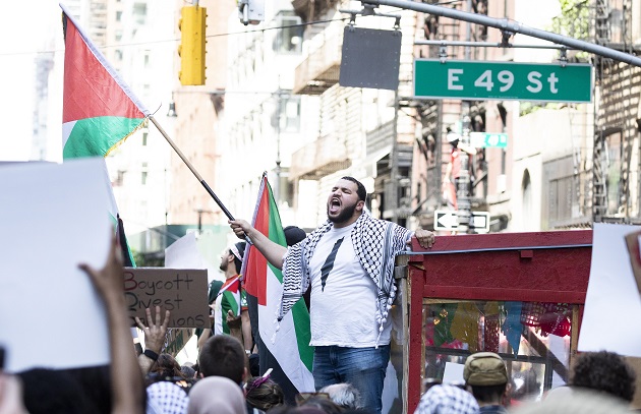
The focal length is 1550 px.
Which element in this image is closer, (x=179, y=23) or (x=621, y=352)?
(x=621, y=352)

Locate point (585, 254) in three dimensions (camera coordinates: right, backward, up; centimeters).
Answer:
(156, -913, -28)

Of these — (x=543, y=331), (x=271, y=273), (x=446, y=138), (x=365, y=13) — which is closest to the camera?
(x=543, y=331)

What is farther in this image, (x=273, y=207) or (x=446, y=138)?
(x=446, y=138)

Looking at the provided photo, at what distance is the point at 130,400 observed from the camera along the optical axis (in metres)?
4.55

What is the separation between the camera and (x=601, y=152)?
28.6 m

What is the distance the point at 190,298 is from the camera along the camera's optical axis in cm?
847

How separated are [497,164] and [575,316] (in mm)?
26783

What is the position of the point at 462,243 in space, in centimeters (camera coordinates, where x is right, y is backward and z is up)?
(86, -933, -22)

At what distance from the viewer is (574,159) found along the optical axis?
97.9ft

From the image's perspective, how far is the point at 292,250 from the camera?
975 centimetres

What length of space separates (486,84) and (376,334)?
301 inches

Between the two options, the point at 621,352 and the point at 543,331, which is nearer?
the point at 621,352

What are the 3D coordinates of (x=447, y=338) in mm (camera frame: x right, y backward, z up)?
(761, -9305, -789)

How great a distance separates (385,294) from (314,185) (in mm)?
48288

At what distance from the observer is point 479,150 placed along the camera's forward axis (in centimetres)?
3681

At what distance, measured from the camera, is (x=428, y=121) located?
3997cm

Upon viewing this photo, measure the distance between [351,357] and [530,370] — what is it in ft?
3.50

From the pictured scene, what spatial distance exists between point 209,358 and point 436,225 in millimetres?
18582

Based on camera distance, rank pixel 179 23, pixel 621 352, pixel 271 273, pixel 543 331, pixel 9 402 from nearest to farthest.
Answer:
1. pixel 9 402
2. pixel 621 352
3. pixel 543 331
4. pixel 271 273
5. pixel 179 23

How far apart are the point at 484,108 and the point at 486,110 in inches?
3.6

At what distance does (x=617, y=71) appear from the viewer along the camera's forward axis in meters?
28.1

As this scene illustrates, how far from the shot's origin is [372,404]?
915 centimetres
